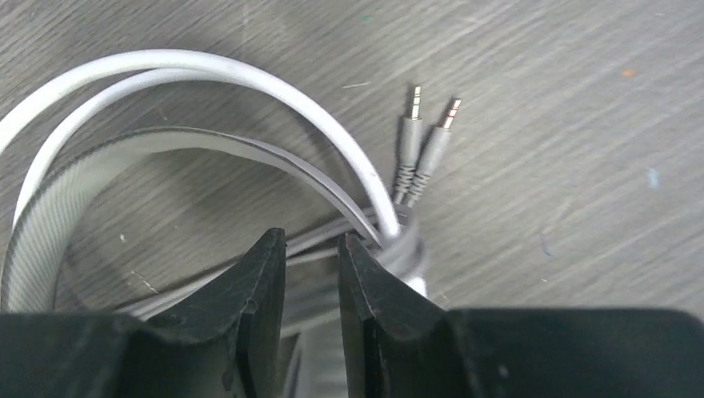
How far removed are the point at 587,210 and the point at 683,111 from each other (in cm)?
6.1

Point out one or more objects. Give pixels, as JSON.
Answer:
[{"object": "wound cable strands", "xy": [200, 281]}]

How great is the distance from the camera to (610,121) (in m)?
0.21

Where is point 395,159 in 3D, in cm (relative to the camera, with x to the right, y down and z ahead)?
(2.0, -1.8, 20.4)

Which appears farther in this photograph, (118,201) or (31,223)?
(118,201)

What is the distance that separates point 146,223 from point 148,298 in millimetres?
40

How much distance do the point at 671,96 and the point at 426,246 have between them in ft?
0.43

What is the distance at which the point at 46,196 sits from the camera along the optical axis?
15.6cm

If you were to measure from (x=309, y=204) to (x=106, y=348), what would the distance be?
0.17 m

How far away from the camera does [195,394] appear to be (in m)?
0.05

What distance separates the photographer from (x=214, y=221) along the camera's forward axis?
0.20 metres

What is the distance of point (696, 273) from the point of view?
239 millimetres

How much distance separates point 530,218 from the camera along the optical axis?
219mm

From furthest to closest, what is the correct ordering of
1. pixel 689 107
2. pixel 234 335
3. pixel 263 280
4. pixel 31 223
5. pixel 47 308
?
pixel 689 107, pixel 47 308, pixel 31 223, pixel 263 280, pixel 234 335

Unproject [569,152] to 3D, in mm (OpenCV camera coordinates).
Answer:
(101, -22, 212)

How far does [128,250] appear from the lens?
20.2 centimetres

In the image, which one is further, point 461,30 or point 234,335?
point 461,30

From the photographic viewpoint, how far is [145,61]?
0.542 ft
